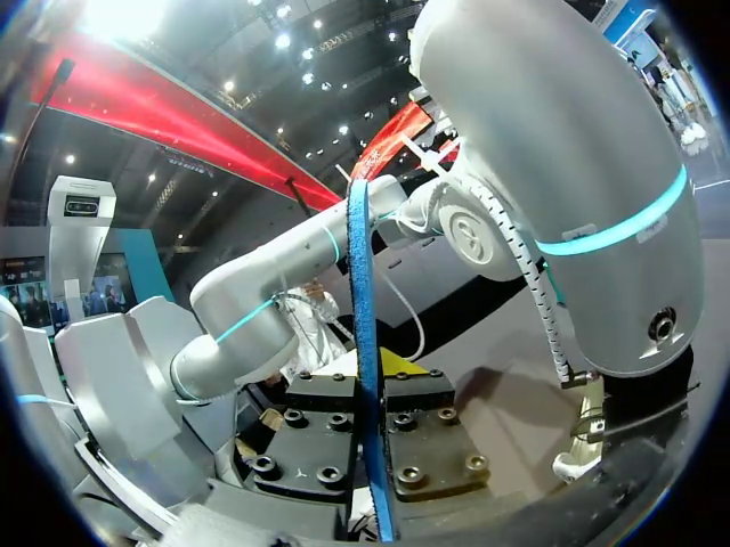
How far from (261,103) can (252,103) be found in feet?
0.711

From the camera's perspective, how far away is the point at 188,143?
3419mm

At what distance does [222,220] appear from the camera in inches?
239.81

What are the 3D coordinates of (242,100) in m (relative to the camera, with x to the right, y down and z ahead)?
(-2.742, -3.473, 3.803)

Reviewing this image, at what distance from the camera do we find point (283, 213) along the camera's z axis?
242.53 inches

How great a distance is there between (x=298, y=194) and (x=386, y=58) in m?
4.392

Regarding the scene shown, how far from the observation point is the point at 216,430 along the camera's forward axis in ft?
1.157

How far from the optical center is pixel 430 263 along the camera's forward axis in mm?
2518

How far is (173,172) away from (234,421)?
584.9 centimetres

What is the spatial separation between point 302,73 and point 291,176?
9.291ft

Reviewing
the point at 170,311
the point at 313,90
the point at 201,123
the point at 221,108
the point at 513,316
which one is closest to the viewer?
the point at 170,311

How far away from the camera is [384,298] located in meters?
2.617

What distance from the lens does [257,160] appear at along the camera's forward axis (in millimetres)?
5002

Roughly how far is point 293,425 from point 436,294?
260.0 cm

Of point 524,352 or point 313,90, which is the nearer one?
point 524,352

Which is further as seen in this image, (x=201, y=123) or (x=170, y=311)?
(x=201, y=123)

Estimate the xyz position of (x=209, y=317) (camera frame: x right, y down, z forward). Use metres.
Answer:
(-0.249, 0.086, 0.309)

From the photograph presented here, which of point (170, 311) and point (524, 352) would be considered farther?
point (524, 352)

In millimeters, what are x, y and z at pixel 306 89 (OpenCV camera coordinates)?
(-1456, -3952, 4360)

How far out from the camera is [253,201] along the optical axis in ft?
19.997

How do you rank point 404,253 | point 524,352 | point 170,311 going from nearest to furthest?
1. point 170,311
2. point 524,352
3. point 404,253

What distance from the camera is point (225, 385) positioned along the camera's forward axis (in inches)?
12.70

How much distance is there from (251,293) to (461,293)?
2482 mm
